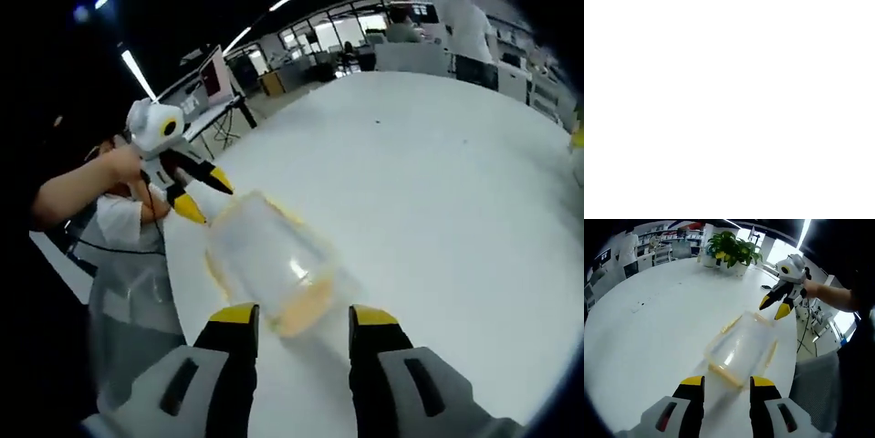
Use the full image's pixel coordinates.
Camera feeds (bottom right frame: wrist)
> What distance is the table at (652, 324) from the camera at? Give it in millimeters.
222 millimeters
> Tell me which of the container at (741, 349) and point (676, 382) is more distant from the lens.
The container at (741, 349)
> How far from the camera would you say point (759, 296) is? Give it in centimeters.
51.2 centimeters
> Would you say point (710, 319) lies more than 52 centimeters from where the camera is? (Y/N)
N
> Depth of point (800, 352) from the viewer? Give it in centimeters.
156.9 centimeters
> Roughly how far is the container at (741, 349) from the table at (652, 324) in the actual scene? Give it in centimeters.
27.4 centimeters
